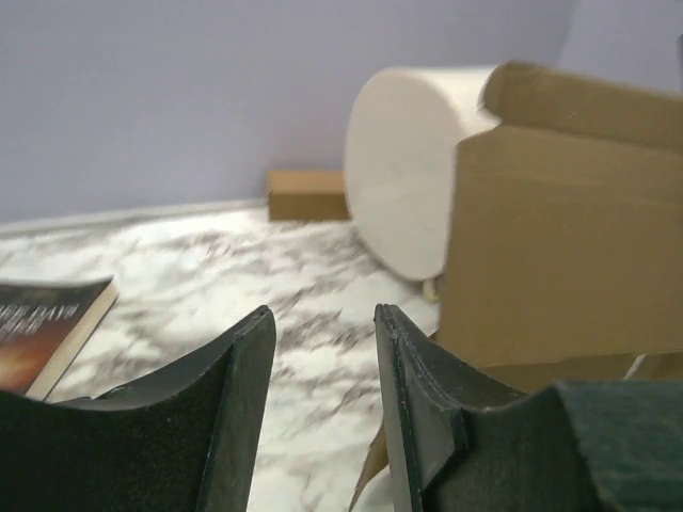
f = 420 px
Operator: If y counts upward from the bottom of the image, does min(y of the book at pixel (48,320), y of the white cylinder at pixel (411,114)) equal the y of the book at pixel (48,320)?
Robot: yes
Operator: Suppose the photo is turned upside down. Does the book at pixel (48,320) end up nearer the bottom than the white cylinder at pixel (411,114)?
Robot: no
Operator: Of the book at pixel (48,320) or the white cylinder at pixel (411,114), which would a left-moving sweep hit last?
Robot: the book
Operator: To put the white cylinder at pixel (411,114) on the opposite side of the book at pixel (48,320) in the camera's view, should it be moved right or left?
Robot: left
